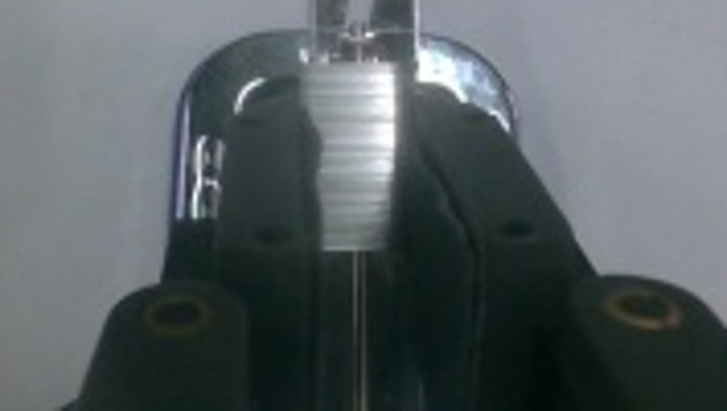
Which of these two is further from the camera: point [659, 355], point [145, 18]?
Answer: point [145, 18]
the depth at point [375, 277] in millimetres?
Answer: 93
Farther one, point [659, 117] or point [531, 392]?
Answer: point [659, 117]
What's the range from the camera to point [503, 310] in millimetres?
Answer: 75
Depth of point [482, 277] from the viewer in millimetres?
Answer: 74
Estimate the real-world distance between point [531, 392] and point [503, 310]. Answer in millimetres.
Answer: 7
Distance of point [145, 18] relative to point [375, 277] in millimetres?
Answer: 89
